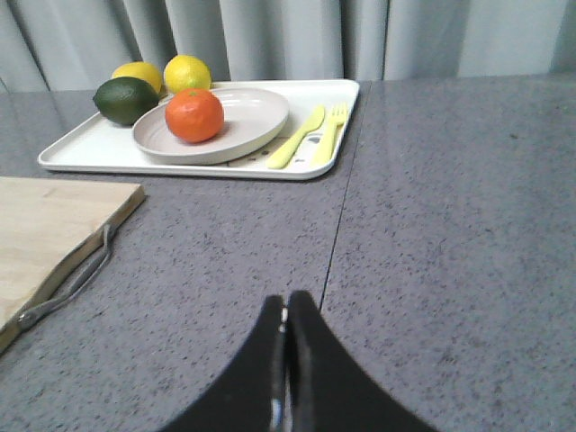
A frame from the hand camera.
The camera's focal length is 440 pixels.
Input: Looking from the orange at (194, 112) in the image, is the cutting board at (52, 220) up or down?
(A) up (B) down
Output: B
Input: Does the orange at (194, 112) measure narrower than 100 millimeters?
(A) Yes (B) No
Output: A
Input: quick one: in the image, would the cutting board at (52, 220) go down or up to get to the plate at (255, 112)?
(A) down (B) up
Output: B
